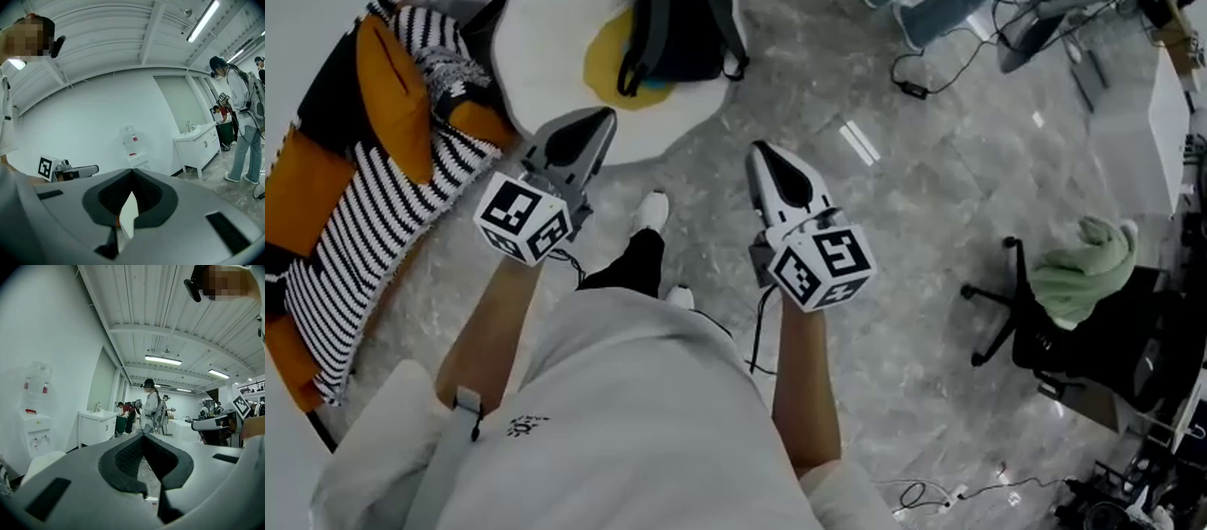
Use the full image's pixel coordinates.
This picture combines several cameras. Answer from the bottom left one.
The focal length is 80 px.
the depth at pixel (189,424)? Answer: 242.2 cm
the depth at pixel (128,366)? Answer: 338.1 cm
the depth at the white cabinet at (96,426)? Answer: 133.4 cm
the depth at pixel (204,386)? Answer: 354.4 cm
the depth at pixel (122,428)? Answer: 257.6 cm
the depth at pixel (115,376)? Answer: 336.3 cm
